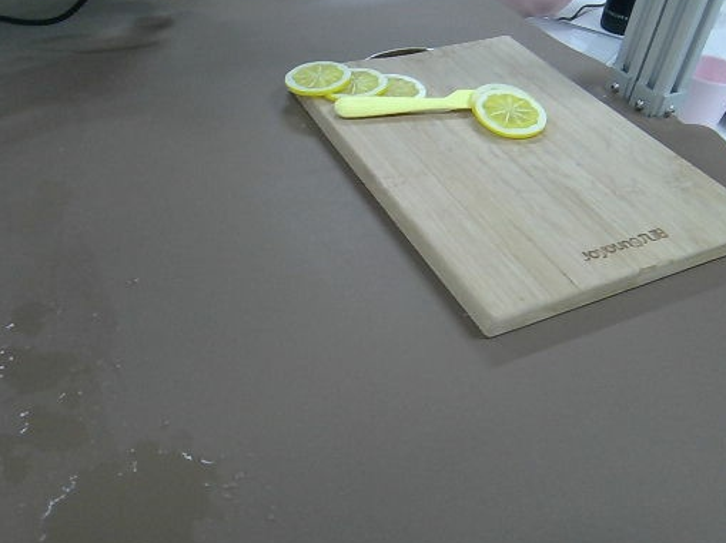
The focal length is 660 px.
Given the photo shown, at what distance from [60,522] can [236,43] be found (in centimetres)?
50.5

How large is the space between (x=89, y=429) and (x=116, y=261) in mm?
127

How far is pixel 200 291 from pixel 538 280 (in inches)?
8.16

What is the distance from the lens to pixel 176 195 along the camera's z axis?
47.4cm

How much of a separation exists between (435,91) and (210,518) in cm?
40.8

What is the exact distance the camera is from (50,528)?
0.290 m

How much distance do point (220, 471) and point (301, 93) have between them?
343 mm

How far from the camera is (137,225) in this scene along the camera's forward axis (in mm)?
447

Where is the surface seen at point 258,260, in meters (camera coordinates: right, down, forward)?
(-0.068, -0.007, 0.429)

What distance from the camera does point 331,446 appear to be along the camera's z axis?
1.082 feet

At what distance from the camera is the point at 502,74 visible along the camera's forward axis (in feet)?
1.986

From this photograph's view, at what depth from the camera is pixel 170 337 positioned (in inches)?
14.81

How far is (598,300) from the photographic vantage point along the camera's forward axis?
16.34 inches

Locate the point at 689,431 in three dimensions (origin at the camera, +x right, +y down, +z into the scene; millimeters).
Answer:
(173, 85, 350)

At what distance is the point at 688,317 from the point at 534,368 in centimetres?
11.5

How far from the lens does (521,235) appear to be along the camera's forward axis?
43.6cm

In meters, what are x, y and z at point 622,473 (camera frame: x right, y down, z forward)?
(0.129, 0.101, 0.329)

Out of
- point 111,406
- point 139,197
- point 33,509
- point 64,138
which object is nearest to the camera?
point 33,509

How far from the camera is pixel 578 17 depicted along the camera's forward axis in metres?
1.034

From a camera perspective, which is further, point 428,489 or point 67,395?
point 67,395

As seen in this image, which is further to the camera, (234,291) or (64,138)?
(64,138)

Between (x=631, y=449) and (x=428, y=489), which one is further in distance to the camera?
(x=631, y=449)

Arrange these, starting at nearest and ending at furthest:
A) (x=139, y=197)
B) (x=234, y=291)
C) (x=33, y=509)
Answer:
(x=33, y=509), (x=234, y=291), (x=139, y=197)
